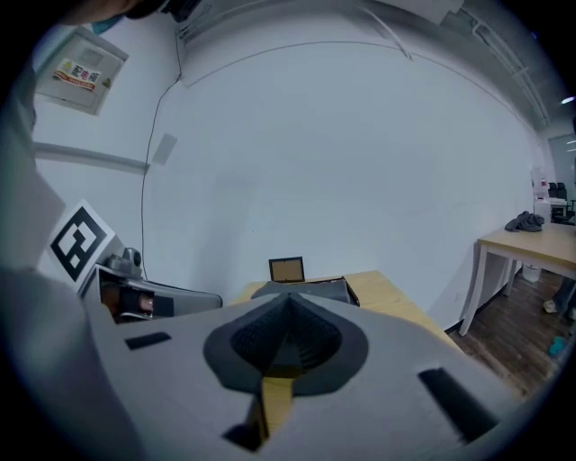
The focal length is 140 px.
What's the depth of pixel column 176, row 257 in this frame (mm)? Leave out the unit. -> 686
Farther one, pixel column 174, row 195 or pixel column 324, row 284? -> pixel column 174, row 195
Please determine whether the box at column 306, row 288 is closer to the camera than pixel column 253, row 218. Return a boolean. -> True
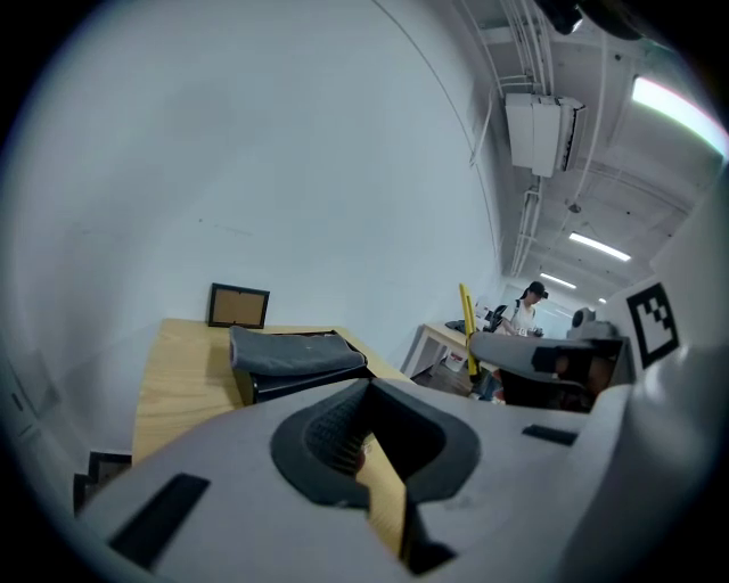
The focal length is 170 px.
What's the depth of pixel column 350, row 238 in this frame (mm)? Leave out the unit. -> 579
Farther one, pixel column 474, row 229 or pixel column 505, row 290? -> pixel column 505, row 290
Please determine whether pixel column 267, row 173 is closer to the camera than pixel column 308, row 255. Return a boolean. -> True
